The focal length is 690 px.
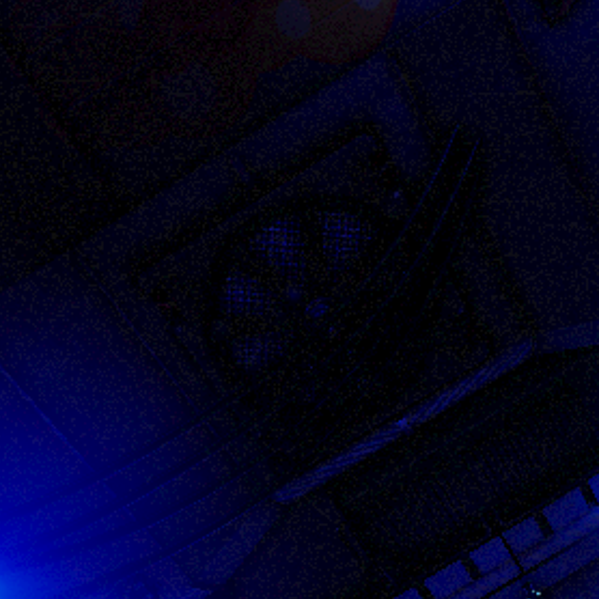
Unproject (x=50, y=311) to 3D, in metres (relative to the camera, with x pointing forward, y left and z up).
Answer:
(11.10, 3.68, -0.27)

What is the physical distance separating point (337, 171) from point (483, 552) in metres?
7.27

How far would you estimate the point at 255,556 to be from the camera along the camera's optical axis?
1386 cm

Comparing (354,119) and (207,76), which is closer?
(354,119)

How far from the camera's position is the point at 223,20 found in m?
11.9

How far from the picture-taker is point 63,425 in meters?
10.8

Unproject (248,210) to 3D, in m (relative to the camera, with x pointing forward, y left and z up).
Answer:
(10.62, 0.67, 1.24)

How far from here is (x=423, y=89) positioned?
436 inches

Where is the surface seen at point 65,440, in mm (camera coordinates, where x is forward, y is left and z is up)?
(10679, 3430, -2185)

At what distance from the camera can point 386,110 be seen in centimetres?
1132

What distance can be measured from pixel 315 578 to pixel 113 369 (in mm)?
6311

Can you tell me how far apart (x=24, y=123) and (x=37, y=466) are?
5.40 m

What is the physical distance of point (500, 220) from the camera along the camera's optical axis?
11.4 metres

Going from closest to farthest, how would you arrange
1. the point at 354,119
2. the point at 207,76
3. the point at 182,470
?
1. the point at 182,470
2. the point at 354,119
3. the point at 207,76

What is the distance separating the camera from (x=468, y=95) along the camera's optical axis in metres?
10.7

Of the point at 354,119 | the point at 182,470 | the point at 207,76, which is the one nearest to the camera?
the point at 182,470

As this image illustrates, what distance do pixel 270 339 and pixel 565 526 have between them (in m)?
6.49

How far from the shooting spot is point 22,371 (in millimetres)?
10619

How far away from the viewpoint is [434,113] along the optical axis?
11175 mm

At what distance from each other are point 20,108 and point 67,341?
3766 mm

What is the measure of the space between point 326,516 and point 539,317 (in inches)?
231

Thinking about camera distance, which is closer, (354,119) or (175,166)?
(354,119)
